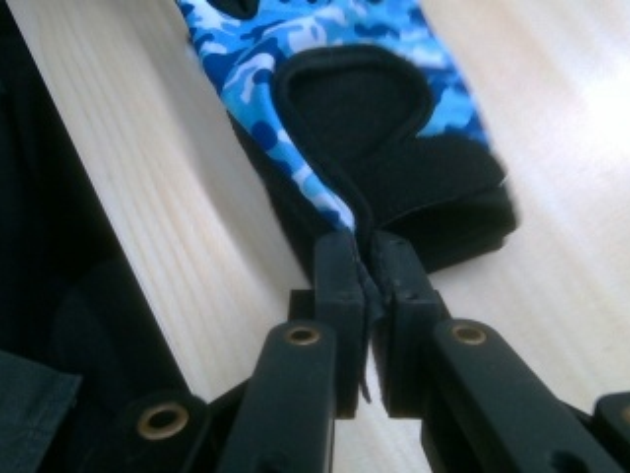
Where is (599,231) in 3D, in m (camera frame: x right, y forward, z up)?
(0.101, 0.150, 0.002)

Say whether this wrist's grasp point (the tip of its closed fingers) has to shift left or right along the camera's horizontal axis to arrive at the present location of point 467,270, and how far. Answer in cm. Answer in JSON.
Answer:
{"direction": "right", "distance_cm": 4.0}

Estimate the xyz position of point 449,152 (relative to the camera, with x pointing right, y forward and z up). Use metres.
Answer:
(0.040, 0.125, 0.025)

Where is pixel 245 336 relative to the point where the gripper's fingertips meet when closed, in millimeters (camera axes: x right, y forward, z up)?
(-30, 11, -20)

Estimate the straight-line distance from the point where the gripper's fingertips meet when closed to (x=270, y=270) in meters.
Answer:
0.029

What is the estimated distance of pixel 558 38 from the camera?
0.176 meters

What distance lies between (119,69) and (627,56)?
0.663 ft

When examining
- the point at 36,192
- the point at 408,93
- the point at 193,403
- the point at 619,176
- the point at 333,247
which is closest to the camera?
the point at 193,403

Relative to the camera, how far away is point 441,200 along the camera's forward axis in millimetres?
100

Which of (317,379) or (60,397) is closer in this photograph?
(317,379)

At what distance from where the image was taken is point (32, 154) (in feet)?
0.795

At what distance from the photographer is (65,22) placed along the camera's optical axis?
0.482 ft

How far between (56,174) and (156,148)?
14.4 centimetres

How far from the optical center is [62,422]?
0.174 meters

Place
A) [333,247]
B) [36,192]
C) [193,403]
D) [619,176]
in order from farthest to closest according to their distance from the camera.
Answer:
1. [36,192]
2. [619,176]
3. [333,247]
4. [193,403]

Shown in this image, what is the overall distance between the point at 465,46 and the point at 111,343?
20.2 centimetres

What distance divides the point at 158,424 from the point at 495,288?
11.3 centimetres

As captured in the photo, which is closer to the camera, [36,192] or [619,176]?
[619,176]

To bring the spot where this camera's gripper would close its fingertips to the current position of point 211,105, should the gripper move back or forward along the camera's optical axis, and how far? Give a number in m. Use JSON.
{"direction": "forward", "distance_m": 0.032}

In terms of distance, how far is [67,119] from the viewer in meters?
0.136

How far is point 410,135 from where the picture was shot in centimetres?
12.5

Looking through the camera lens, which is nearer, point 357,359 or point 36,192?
point 357,359

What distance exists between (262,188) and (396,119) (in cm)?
4.6

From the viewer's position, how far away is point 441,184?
0.337 ft

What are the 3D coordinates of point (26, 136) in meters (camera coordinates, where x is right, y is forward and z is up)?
(-0.165, 0.244, 0.057)

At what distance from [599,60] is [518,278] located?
0.107 meters

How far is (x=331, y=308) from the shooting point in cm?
7.6
